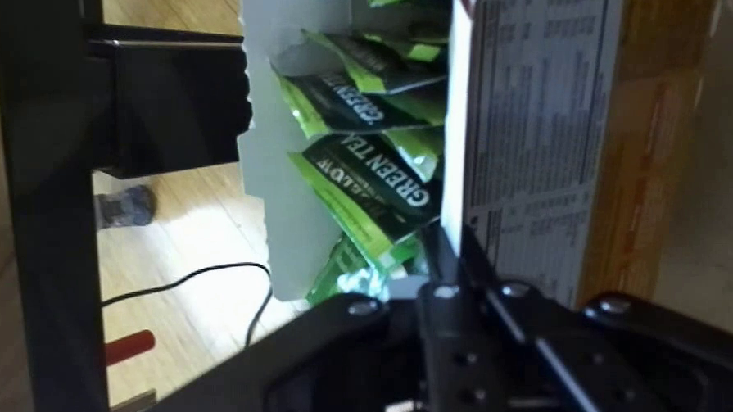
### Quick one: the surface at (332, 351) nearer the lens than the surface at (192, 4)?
yes

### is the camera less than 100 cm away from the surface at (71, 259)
yes

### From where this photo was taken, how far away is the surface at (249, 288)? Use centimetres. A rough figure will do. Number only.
142

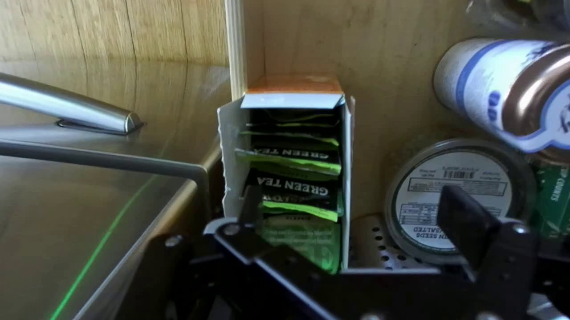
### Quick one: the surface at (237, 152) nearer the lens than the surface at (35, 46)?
yes

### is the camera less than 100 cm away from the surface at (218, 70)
yes

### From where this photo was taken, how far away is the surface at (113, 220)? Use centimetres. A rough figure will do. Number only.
20

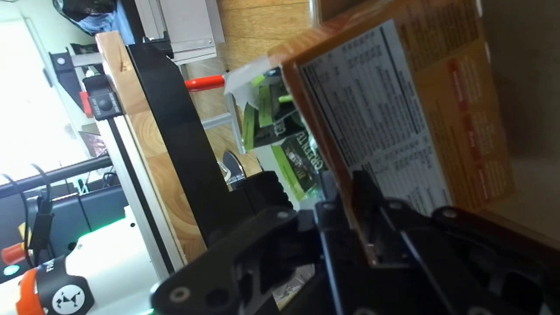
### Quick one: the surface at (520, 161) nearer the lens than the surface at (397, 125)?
no

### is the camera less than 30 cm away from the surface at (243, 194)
no

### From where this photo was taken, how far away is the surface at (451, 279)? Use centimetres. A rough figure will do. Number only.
8

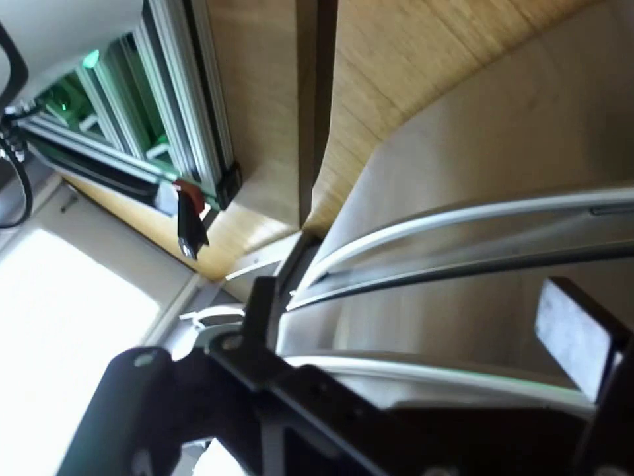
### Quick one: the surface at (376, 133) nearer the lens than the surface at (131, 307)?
yes

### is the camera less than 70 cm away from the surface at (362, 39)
no

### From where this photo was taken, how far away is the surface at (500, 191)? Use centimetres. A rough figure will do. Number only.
73

